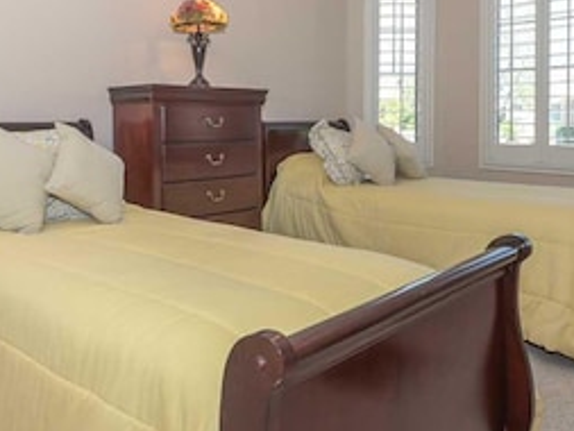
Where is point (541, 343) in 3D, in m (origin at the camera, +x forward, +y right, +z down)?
(3.08, 1.10, 0.54)

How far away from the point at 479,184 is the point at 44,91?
253 cm

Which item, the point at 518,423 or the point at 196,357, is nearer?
the point at 196,357

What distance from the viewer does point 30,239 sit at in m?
1.97

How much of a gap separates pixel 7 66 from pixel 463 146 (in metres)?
3.69

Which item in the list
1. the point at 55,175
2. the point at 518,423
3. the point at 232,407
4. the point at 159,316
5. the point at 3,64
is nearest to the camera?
the point at 232,407

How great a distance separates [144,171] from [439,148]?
307 centimetres

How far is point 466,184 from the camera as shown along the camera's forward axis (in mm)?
3822

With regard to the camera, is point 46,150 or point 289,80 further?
point 289,80

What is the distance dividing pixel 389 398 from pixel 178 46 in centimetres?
285

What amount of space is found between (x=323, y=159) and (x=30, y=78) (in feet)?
5.97

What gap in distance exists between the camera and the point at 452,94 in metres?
5.23

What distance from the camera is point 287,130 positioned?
4256 millimetres

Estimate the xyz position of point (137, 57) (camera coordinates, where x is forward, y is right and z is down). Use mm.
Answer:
(3414, -879, -921)

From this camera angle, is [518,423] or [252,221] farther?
[252,221]

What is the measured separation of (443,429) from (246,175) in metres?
2.09

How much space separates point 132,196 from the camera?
10.1 ft

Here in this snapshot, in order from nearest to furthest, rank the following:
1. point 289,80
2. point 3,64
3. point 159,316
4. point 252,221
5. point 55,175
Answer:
1. point 159,316
2. point 55,175
3. point 3,64
4. point 252,221
5. point 289,80

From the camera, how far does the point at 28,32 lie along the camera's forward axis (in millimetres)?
2852

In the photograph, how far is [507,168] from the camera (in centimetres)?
507

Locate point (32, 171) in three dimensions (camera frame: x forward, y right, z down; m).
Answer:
(2.17, -0.94, -0.16)

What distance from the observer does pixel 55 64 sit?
3.00 metres

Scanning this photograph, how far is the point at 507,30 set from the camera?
488 centimetres
